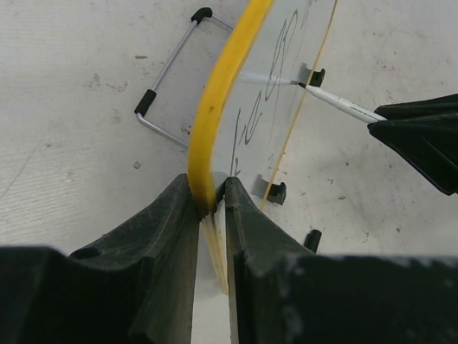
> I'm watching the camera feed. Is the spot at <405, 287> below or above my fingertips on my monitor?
below
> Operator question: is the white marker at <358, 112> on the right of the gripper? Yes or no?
yes
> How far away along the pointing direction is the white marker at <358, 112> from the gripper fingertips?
about 13.4 centimeters
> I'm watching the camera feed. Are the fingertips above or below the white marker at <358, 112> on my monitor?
below
